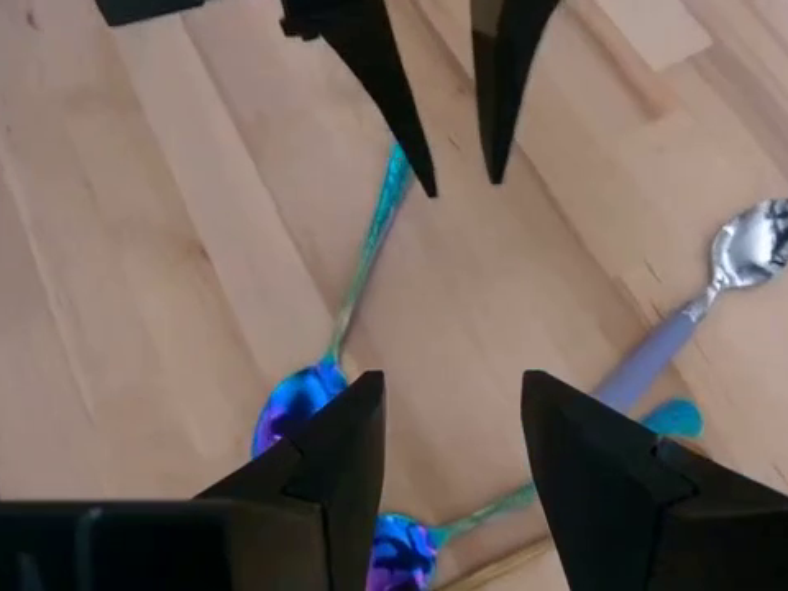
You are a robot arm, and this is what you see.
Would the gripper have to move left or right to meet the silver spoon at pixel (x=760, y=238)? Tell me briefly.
It's right for the silver spoon at pixel (x=760, y=238).

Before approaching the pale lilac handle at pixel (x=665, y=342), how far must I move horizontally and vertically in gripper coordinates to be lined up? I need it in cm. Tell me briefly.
Go 11.3 centimetres right and 5.6 centimetres down.

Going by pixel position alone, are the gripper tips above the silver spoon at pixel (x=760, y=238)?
No.

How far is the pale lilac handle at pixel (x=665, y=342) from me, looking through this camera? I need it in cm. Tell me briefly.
Looks like 25.9 centimetres.

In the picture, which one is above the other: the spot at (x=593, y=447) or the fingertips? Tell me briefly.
The fingertips appear above the spot at (x=593, y=447) in the picture.

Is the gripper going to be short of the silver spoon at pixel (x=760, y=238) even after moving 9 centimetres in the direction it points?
yes

